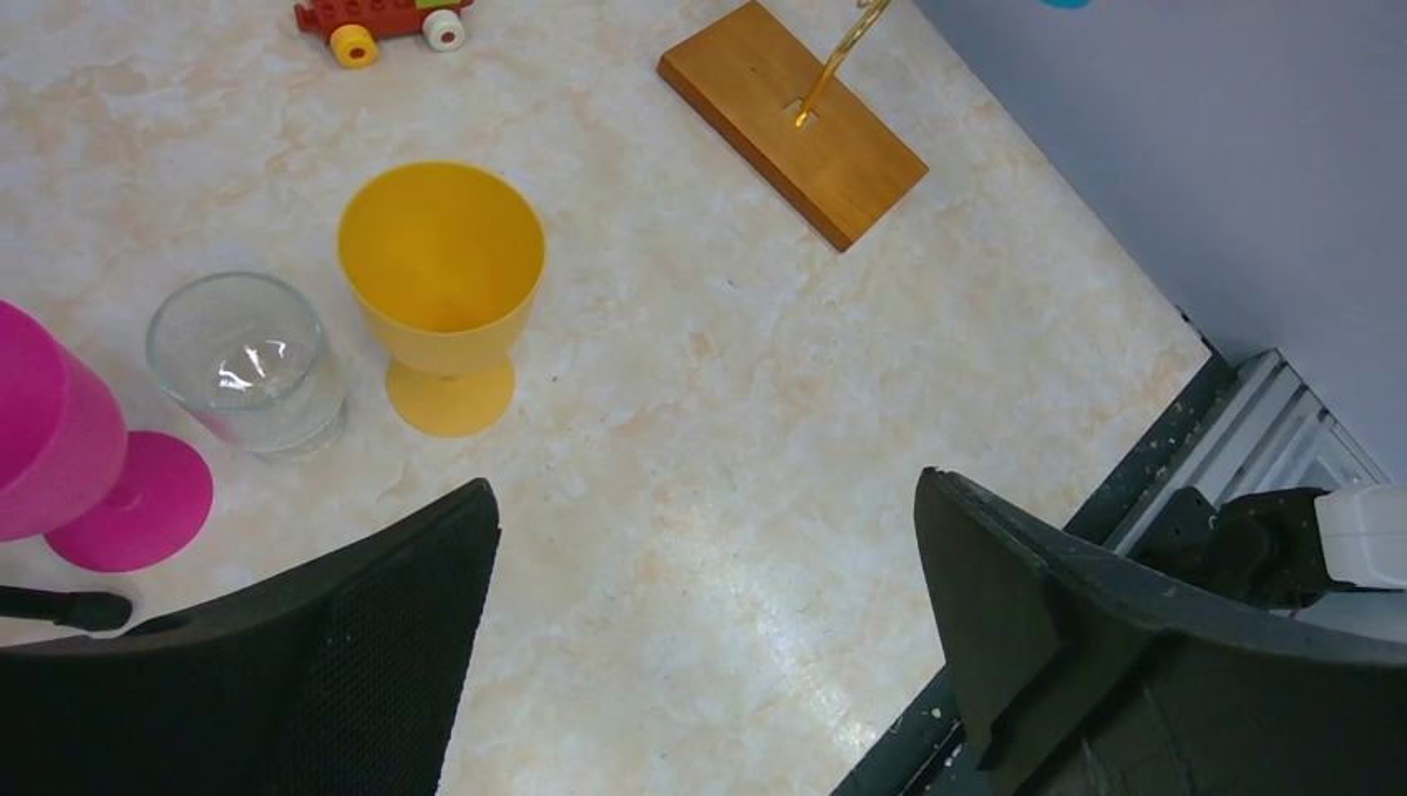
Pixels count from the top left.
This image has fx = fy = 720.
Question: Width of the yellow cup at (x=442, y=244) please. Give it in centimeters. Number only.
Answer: 7.8

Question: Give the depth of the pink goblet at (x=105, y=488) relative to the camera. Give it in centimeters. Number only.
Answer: 28.5

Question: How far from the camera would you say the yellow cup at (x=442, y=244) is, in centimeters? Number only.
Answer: 35.0

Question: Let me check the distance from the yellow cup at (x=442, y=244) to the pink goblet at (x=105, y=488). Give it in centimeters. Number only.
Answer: 17.1

